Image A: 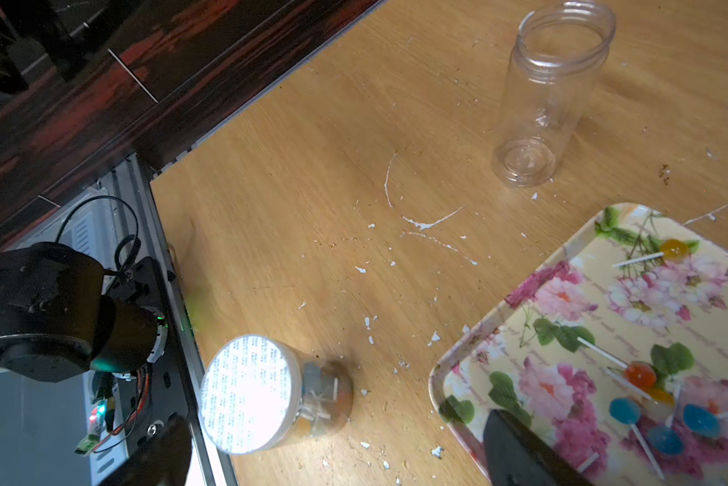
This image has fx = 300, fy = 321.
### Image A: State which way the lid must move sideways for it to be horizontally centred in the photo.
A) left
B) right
B

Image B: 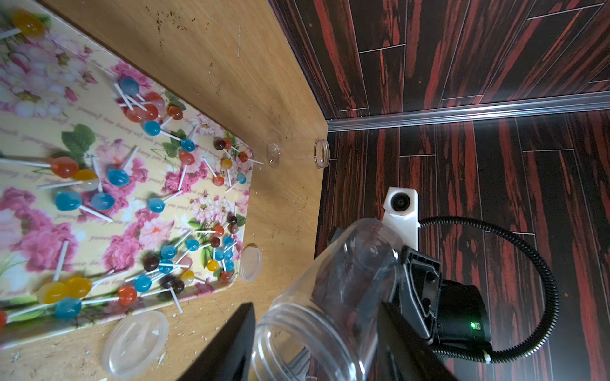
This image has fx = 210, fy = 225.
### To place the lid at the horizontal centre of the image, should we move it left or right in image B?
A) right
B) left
A

